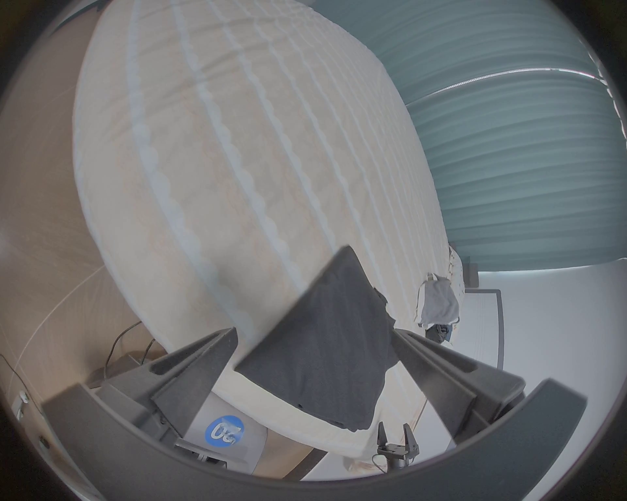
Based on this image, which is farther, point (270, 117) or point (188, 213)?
point (270, 117)

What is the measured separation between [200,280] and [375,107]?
624 mm

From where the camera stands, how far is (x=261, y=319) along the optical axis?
159mm

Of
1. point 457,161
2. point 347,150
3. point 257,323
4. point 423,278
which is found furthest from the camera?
point 457,161

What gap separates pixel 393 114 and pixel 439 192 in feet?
3.55

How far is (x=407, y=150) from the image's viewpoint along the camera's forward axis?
0.57 m

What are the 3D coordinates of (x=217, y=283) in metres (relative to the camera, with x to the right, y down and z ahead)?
(-0.084, 0.029, 0.136)

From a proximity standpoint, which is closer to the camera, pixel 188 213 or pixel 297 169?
pixel 188 213

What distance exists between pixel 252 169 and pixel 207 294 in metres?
0.13

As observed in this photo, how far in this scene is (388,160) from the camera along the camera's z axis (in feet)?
1.33

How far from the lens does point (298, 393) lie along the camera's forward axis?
0.17 metres

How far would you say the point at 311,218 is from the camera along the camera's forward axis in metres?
0.21

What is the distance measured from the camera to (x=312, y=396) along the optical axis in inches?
7.08

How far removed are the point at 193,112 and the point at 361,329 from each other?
35.9 centimetres

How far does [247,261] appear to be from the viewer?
15.6cm

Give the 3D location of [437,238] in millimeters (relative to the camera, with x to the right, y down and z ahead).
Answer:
(667, -65, 786)

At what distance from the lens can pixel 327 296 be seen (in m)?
0.21

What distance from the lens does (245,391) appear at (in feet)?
0.46

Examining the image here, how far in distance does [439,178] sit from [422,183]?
85.6 centimetres

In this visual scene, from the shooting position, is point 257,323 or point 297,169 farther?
point 297,169

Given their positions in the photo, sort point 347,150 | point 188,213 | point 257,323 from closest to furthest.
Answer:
point 188,213 < point 257,323 < point 347,150

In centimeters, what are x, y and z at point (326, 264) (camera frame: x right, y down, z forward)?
(1.8, 1.8, 22.6)

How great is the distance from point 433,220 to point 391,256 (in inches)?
25.40
